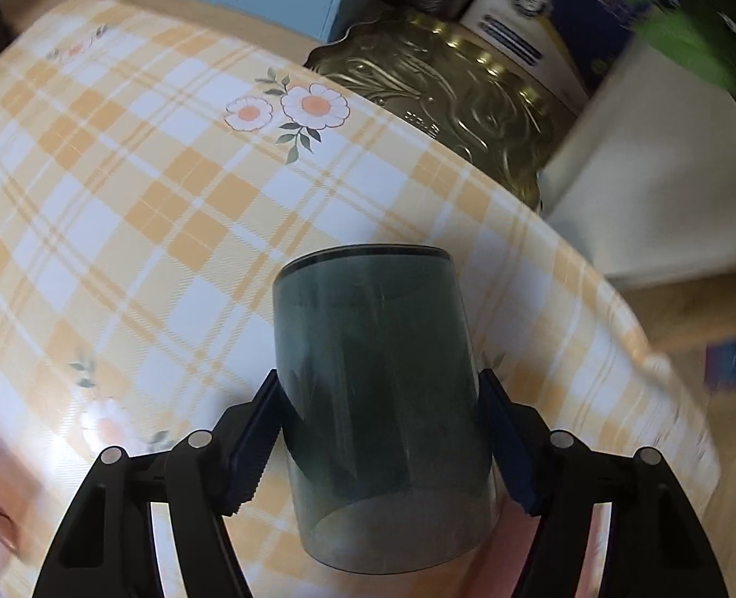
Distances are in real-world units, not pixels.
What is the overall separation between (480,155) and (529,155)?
65 millimetres

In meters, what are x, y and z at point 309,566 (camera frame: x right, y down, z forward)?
(-0.028, 0.124, 0.115)

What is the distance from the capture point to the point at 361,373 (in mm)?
85

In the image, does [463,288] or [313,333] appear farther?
[463,288]

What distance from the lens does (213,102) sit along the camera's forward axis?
0.146 metres

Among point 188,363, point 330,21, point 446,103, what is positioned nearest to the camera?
point 188,363

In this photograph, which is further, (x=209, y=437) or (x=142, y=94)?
(x=142, y=94)

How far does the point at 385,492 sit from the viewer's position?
72 mm

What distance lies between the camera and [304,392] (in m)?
0.091

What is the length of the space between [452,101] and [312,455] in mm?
274

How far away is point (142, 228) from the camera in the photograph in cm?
12.4

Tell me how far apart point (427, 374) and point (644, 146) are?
0.167 meters

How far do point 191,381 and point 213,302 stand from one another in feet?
0.114

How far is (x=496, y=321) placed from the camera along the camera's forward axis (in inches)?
6.67

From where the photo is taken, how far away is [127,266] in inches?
4.68

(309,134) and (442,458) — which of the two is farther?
(309,134)

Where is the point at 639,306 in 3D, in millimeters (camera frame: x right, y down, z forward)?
(233, 9, 216)

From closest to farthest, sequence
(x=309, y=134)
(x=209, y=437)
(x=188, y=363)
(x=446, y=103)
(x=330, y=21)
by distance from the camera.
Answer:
(x=209, y=437)
(x=188, y=363)
(x=309, y=134)
(x=330, y=21)
(x=446, y=103)

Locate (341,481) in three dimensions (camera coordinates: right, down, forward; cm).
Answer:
(-0.7, 4.7, 7.6)

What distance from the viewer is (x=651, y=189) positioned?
0.409 ft

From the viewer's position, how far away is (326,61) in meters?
0.206

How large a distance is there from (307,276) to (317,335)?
0.68 inches

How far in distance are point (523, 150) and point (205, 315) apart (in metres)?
0.278
